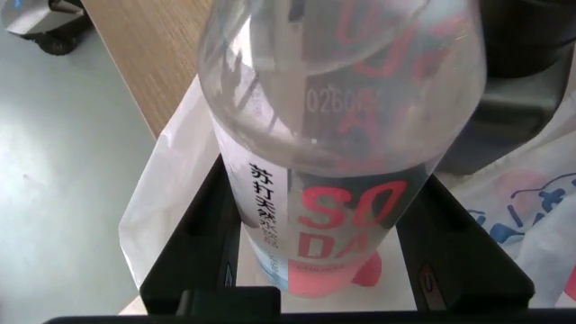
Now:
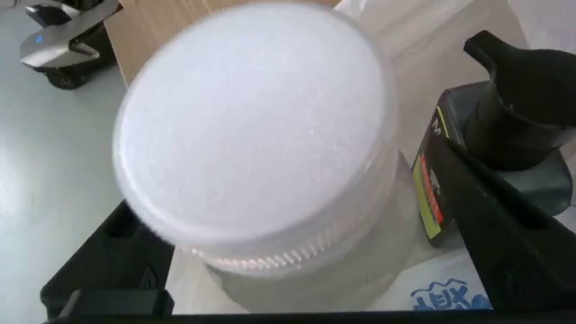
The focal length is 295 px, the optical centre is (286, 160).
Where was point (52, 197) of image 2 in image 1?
[75, 165]
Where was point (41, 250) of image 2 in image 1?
[78, 214]
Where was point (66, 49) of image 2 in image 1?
[47, 10]
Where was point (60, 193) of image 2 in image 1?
[81, 160]
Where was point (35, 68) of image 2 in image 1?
[23, 36]
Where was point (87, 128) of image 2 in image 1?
[91, 93]
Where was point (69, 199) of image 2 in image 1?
[91, 165]
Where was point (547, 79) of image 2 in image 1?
out of view
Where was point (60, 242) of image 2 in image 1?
[92, 206]
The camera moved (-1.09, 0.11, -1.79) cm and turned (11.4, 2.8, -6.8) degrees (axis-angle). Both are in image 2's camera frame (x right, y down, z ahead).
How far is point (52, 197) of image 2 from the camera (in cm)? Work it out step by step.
Same point in image 1: (75, 165)
Lens distortion: small
Corrected for the turn = (75, 165) rotated by (-11.4, -2.8, 6.8) degrees = (46, 198)
Parallax in x = 46 - 52 = -6 px, too small to triangulate
Estimated depth ≈ 122.8 cm
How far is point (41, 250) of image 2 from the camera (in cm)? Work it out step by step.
Same point in image 1: (78, 214)
Lens distortion: small
Corrected for the turn = (78, 214) rotated by (-11.4, -2.8, 6.8) degrees = (35, 252)
Parallax in x = 35 - 41 = -6 px, too small to triangulate
Estimated depth ≈ 112.6 cm
